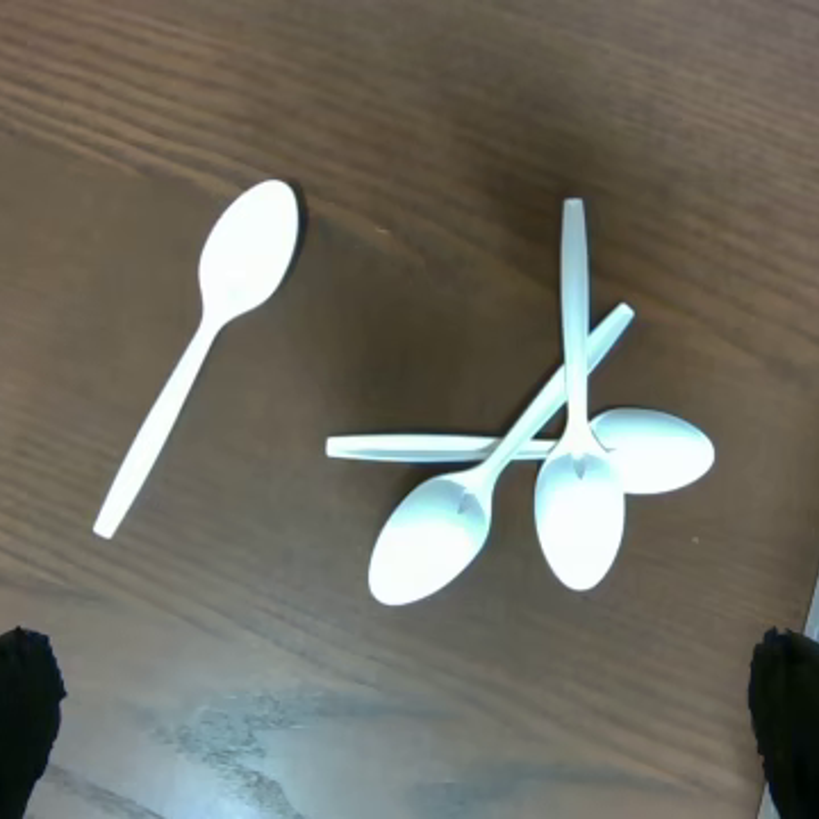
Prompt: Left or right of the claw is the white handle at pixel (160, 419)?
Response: left

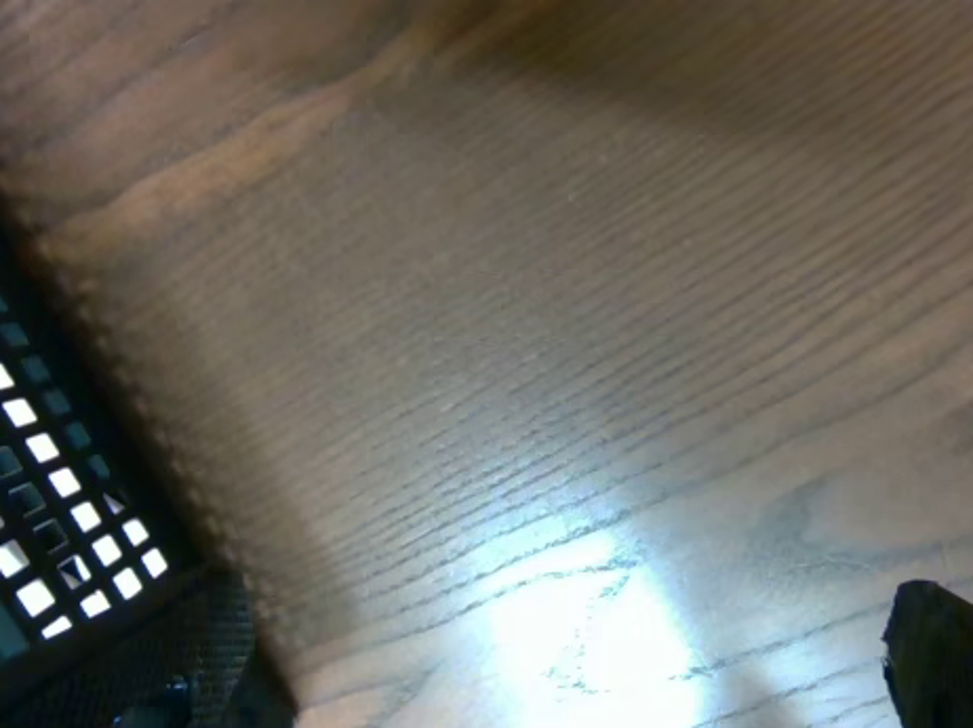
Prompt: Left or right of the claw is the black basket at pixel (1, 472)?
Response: left

